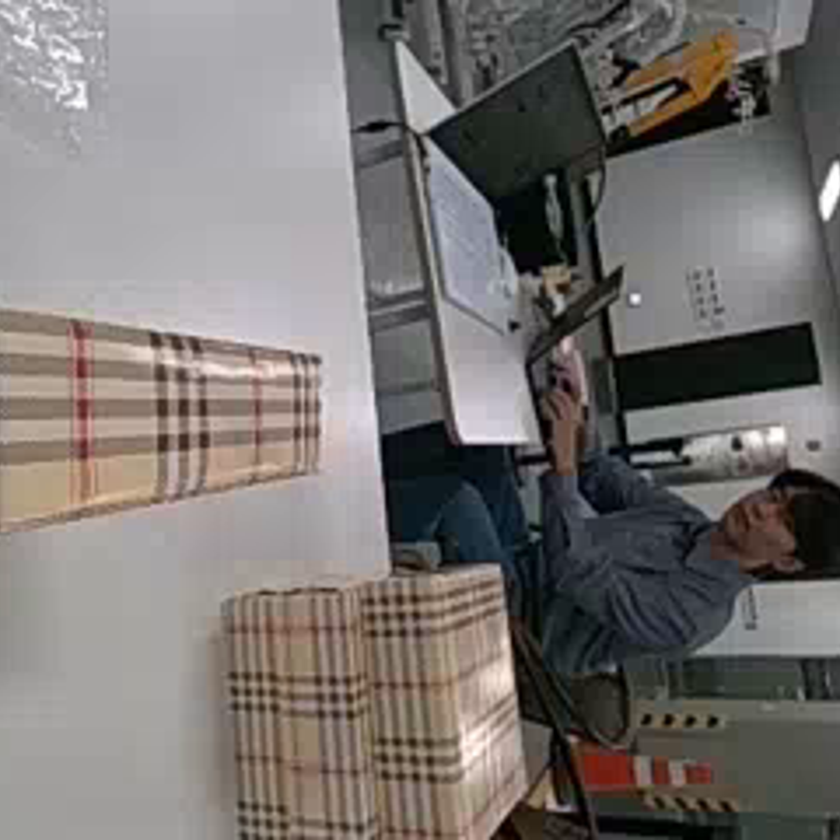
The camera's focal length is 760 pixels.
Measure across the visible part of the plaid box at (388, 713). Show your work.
Physical size ≈ 12.4 cm
Edges: (236, 730), (517, 699)
Size in pixels = sqrt((517 - 236)^2 + (730 - 699)^2) = 283 px
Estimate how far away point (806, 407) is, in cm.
672.8
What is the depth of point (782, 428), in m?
6.814
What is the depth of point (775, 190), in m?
6.847
